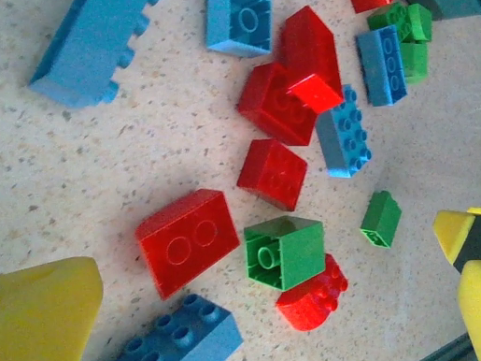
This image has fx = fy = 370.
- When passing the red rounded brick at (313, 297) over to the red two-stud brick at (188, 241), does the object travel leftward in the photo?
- Yes.
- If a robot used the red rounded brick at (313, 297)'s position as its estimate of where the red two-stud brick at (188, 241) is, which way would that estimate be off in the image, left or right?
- Right.
